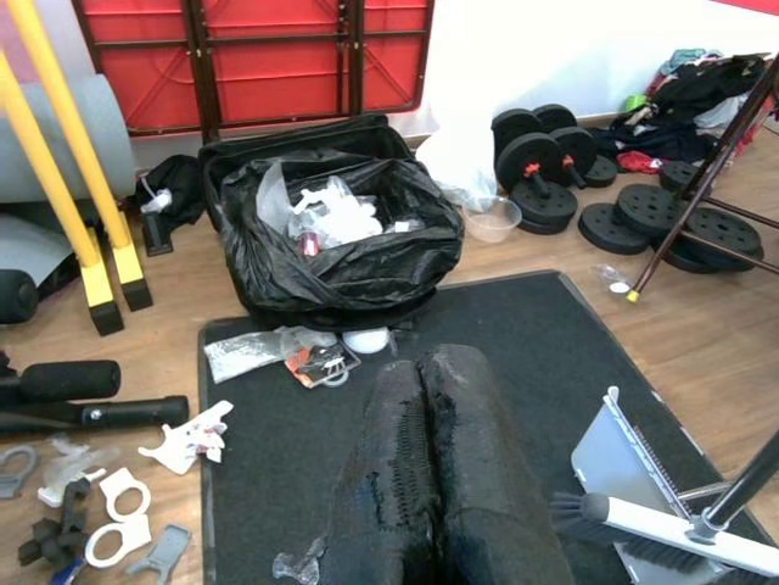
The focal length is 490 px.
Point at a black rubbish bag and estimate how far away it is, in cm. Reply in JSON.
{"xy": [366, 283], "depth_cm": 94.2}
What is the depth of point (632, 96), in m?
1.701
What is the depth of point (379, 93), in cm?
133.0
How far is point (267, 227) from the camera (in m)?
0.885
